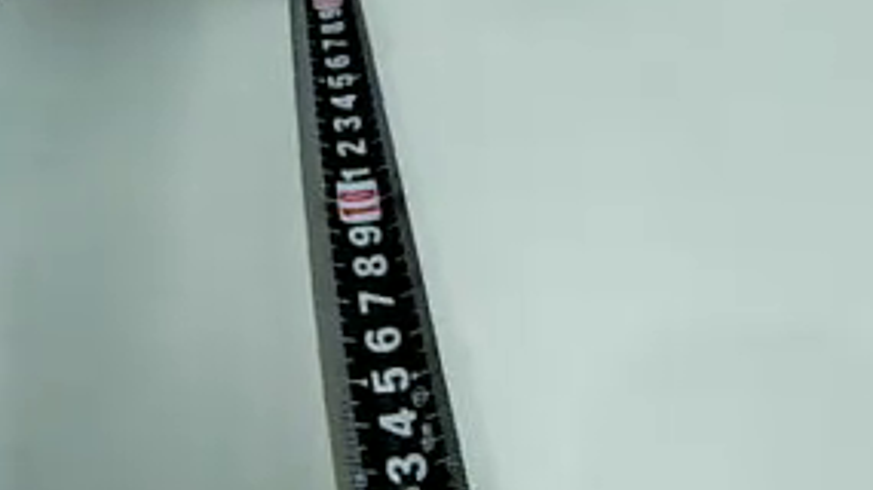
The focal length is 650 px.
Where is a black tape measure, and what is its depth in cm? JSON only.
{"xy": [405, 485], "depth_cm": 12.3}
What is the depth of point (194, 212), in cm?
17.9
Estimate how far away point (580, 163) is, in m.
0.184
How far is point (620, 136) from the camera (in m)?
0.189
